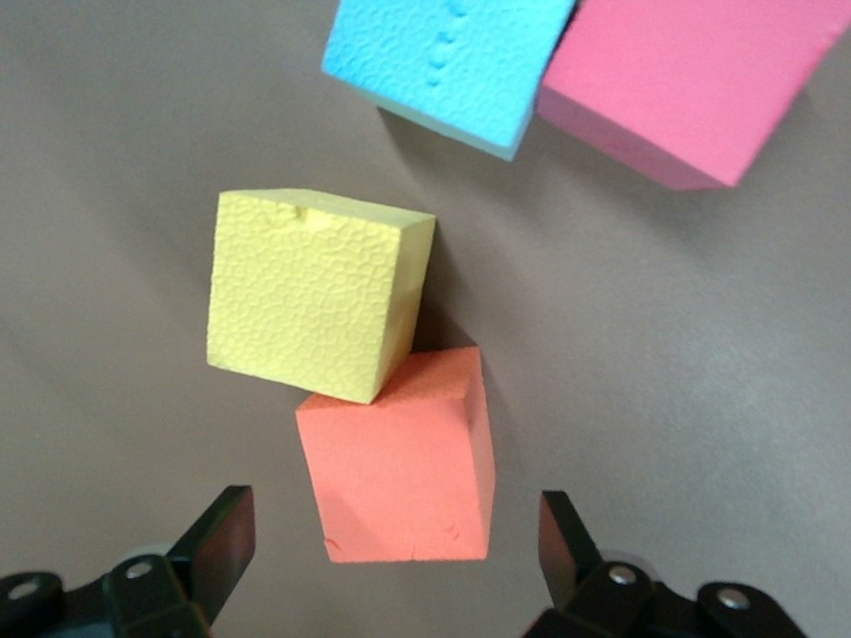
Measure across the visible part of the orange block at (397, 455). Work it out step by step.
Physical size ≈ 6.4 cm
Edges: (388, 384), (412, 560)
Size in pixels = √((412 − 388)² + (560 − 384)²) = 178 px
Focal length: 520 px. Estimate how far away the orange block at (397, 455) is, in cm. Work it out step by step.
Distance from the camera = focal length × physical size ÷ size in pixels = 520 × 6.4 ÷ 178 = 18.7 cm
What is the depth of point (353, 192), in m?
0.214
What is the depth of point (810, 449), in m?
0.208
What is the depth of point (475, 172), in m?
0.204
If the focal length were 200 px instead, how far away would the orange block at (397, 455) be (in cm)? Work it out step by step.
Distance from the camera = focal length × physical size ÷ size in pixels = 200 × 6.4 ÷ 178 = 7.2 cm
